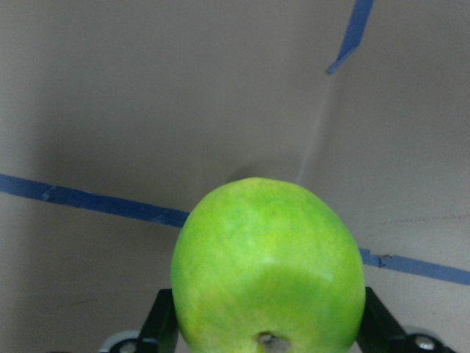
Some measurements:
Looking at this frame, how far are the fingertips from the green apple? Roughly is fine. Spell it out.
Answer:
six centimetres
